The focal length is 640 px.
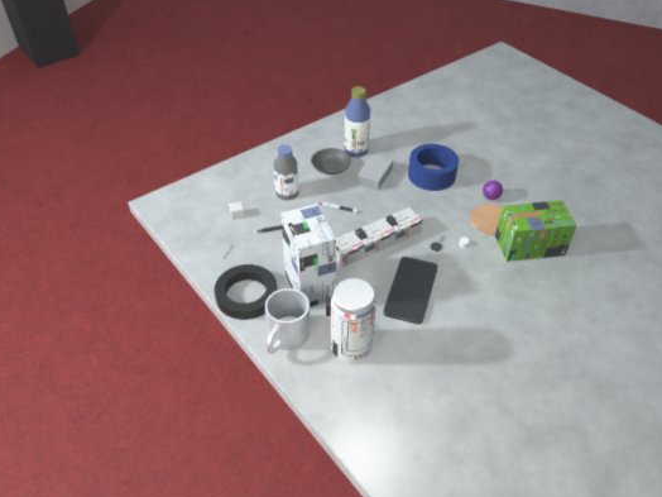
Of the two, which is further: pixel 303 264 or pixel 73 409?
pixel 73 409

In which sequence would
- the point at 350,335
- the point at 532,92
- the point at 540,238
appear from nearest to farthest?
the point at 350,335
the point at 540,238
the point at 532,92

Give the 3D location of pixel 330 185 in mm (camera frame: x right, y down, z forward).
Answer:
(-1, -138, 1411)

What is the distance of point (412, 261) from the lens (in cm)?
124.0

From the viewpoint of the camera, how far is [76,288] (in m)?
2.211

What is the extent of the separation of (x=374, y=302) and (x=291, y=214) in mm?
221

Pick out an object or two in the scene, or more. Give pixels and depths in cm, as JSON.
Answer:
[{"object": "box", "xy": [535, 230], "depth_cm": 119.8}, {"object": "block", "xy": [374, 172], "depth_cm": 140.0}, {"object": "mug", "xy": [287, 310], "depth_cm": 113.5}]

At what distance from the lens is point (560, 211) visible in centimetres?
123.0

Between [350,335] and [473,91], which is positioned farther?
[473,91]

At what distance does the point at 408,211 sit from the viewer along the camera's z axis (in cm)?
129.7

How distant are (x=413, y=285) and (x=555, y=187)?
1.465ft

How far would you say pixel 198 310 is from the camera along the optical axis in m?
2.147

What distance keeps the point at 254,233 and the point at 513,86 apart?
33.31 inches

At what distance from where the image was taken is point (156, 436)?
1822 millimetres

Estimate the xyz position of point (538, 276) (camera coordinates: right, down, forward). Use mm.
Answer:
(397, 53, 1225)

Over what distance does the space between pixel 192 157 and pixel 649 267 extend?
196.2cm

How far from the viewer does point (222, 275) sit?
1191 millimetres

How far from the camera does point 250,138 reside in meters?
2.828
